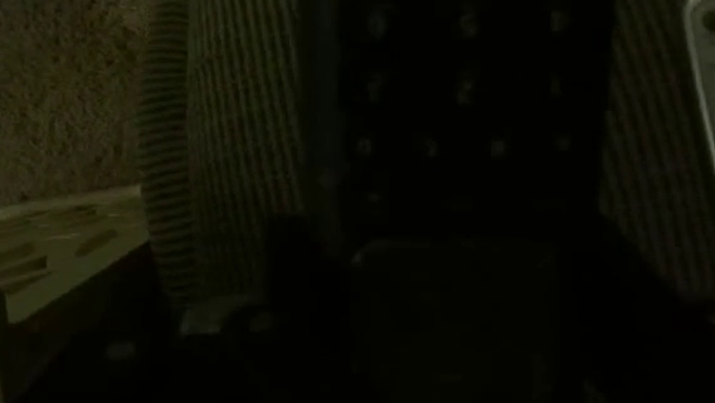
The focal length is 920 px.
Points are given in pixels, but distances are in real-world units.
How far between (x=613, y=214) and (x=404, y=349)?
0.205 meters

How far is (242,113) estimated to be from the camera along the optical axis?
36.7 centimetres

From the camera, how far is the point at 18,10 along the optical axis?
1014 mm

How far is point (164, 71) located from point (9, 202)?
69.9cm

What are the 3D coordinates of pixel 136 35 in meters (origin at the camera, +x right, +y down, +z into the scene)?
(-0.250, -0.187, 1.017)

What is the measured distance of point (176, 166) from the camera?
0.396 metres

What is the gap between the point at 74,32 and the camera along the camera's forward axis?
1017mm

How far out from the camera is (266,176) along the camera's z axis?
359 mm

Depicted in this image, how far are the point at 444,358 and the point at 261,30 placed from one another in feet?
0.823

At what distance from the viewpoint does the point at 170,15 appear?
42.3 centimetres

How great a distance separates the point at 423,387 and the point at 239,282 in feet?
0.738

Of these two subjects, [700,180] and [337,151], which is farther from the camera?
[700,180]

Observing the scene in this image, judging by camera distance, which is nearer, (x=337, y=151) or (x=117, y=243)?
(x=337, y=151)

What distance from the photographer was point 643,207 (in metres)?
0.332

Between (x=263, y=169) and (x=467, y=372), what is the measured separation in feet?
0.731

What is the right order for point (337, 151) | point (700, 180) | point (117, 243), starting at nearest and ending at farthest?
point (337, 151), point (700, 180), point (117, 243)

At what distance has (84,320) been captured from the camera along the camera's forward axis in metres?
0.369

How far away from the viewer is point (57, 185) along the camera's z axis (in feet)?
3.401

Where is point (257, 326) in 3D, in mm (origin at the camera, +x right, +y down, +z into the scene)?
(-14, 17, 124)

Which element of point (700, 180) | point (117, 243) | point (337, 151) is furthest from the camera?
point (117, 243)

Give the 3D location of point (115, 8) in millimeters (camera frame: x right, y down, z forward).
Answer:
(-274, -218, 1014)

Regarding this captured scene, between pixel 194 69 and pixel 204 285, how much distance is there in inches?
3.60
